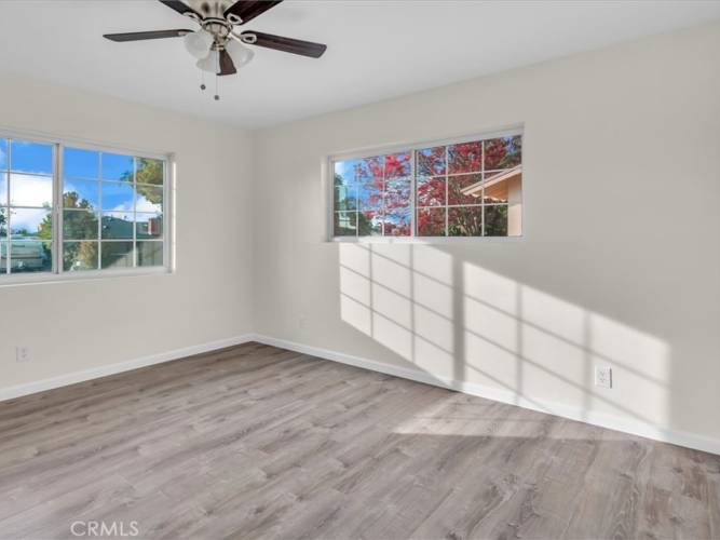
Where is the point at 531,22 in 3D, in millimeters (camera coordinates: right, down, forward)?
(994, -1440, 2720)

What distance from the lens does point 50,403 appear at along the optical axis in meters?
3.39

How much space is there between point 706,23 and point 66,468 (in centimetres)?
436

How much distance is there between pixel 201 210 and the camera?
4.85 meters

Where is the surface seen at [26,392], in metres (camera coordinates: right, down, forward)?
(-2.64, 0.97, 3.56)

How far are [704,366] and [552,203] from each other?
52.4 inches

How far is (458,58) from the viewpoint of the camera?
323 cm

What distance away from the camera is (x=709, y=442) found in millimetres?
2742

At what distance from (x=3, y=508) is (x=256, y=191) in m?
3.85

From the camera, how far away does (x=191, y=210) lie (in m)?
4.76

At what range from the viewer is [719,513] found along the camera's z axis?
214 centimetres

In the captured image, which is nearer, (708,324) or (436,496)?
(436,496)

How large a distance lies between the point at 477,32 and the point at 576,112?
891 mm

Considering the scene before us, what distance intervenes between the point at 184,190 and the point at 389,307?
2.42 m

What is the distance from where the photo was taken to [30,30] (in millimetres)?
2736

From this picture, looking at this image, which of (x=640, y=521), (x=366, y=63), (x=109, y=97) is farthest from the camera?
(x=109, y=97)

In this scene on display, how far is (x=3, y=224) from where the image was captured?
11.6 feet

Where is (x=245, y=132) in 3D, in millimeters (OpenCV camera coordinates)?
(-1318, -1580, 5258)

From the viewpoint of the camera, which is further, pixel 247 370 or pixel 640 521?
pixel 247 370

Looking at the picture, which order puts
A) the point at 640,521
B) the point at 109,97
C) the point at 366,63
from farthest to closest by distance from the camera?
the point at 109,97 > the point at 366,63 > the point at 640,521

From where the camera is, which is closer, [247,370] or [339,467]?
[339,467]

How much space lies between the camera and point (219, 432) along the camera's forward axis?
2935 mm

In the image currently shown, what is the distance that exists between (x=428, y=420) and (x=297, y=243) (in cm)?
248
